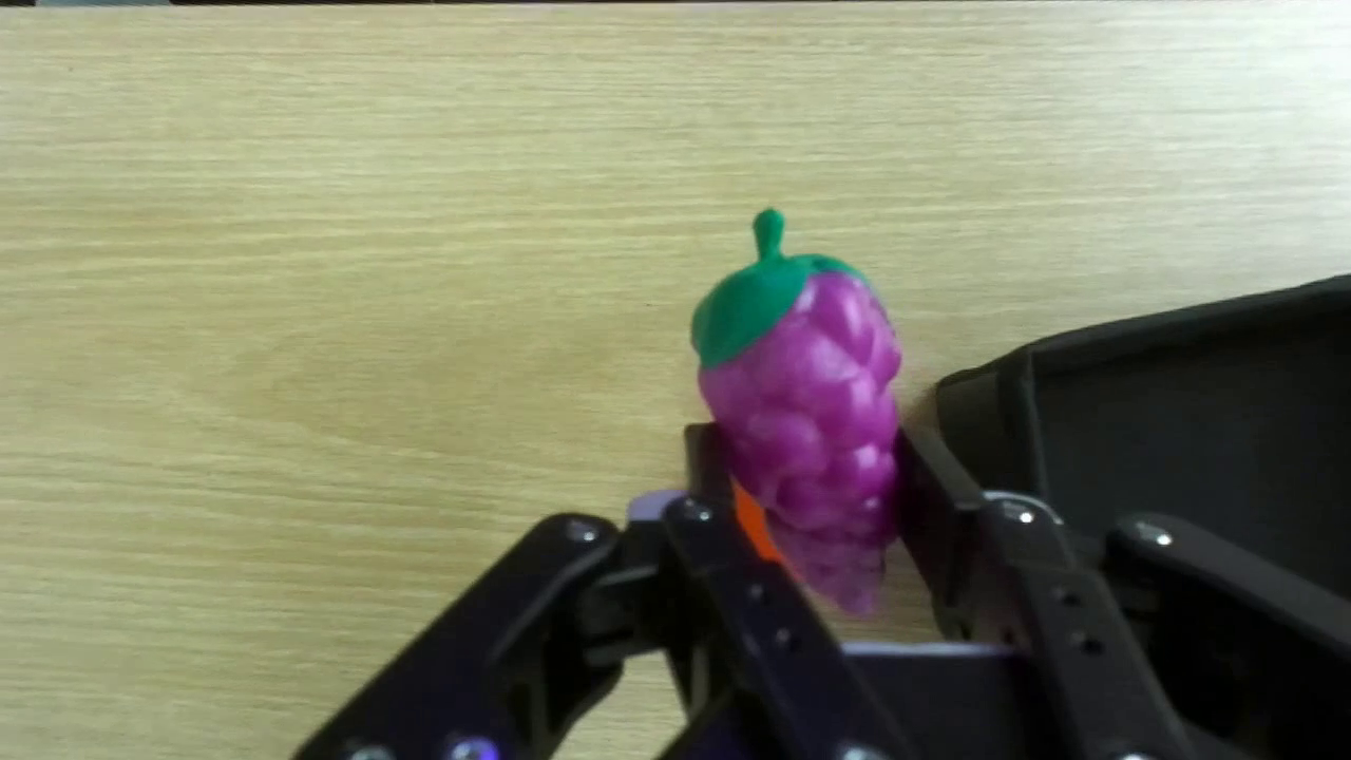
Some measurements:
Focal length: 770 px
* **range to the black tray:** 10.0 inches
